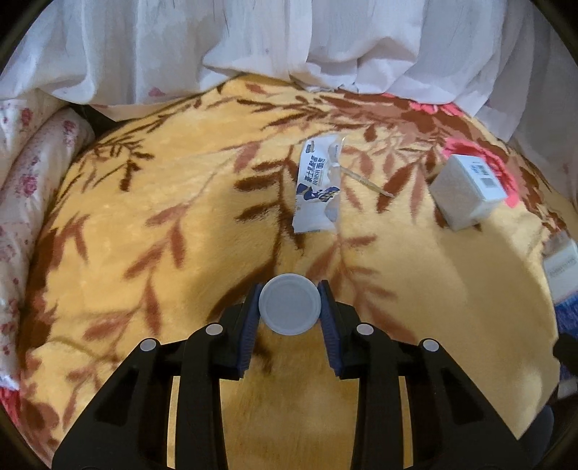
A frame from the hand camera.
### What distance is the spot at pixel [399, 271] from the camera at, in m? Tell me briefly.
The distance from the camera to the spot at pixel [399, 271] is 0.171 meters.

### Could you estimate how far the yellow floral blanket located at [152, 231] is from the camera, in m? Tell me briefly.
The depth of the yellow floral blanket located at [152, 231] is 0.179 meters.

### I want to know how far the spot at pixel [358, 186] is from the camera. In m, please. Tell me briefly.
The distance between the lens and the spot at pixel [358, 186] is 0.219 meters.

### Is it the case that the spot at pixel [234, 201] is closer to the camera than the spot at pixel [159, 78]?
yep

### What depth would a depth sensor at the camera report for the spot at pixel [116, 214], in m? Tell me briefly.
In camera coordinates, the spot at pixel [116, 214] has a depth of 0.188 meters.

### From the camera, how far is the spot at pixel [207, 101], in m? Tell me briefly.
From where the picture was taken, the spot at pixel [207, 101] is about 0.351 meters away.

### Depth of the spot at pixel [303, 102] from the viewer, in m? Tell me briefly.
From where the picture was taken, the spot at pixel [303, 102] is about 0.340 meters away.

